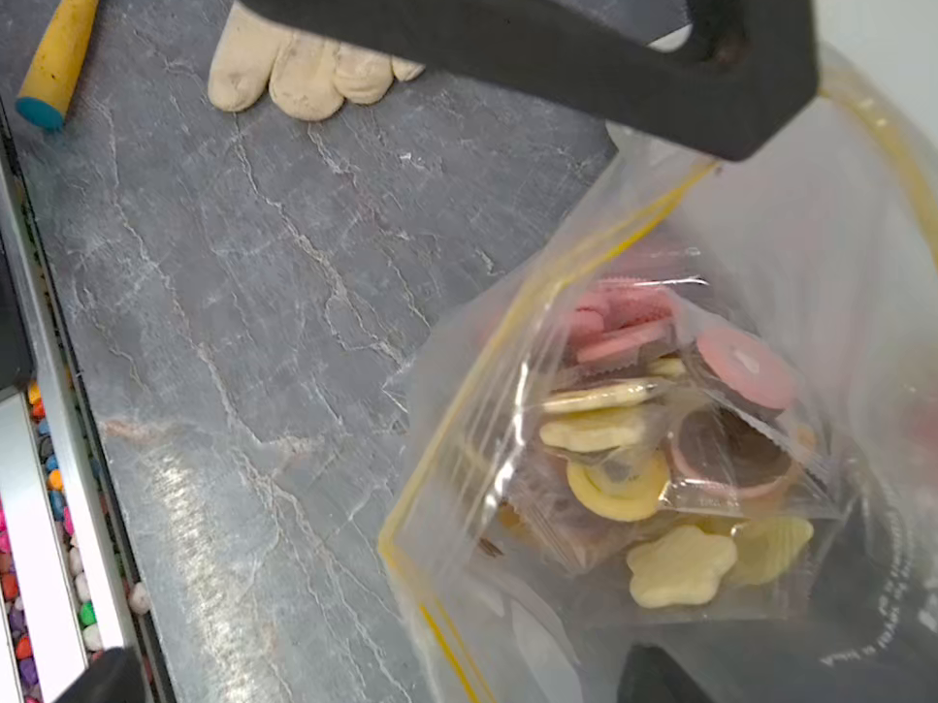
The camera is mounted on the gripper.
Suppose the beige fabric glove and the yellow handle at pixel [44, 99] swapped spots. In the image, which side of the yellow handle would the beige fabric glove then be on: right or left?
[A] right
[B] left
[B] left

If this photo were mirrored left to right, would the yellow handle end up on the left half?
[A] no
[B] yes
[A] no

